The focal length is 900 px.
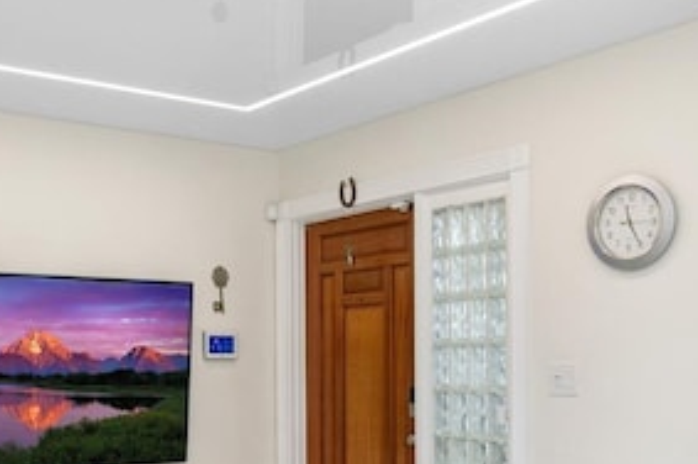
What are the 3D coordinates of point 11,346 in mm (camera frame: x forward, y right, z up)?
(3999, -1577, -525)

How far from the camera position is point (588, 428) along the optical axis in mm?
3743

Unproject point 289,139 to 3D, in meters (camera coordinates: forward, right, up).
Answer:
(5.15, -0.34, 0.51)

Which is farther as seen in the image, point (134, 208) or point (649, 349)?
point (134, 208)

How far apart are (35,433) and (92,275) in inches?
34.1

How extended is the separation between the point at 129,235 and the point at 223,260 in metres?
0.62

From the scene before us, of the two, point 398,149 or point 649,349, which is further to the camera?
point 398,149

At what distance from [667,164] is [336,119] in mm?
1692

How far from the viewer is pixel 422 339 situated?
4.44 meters

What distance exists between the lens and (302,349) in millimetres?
5170

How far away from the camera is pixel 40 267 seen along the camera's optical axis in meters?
4.28

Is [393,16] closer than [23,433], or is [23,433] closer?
[393,16]

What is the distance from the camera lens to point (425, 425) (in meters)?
4.38

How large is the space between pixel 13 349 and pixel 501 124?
244cm

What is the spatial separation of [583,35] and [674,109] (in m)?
0.44

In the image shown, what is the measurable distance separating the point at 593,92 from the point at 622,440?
4.55 ft

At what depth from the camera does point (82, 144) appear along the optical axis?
4.53 metres

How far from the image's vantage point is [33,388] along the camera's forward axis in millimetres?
4060

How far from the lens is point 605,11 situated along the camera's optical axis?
3.48 meters

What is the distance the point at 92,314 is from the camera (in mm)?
4319

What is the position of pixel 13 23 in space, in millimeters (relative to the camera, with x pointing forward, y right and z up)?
(3209, -1209, 753)
